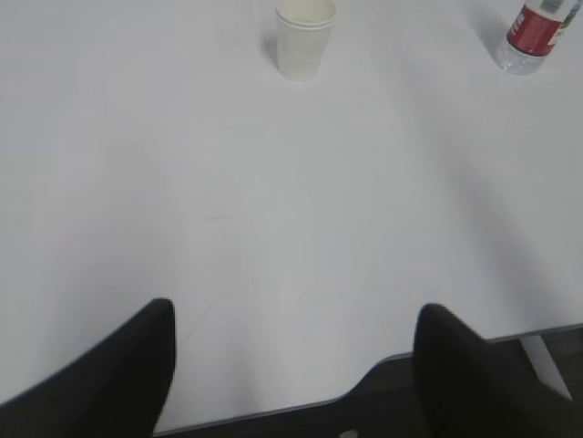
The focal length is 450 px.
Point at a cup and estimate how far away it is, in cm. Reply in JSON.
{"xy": [306, 38], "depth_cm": 47.2}
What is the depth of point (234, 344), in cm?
32.0
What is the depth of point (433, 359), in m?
0.10
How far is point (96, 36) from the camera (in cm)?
51.7
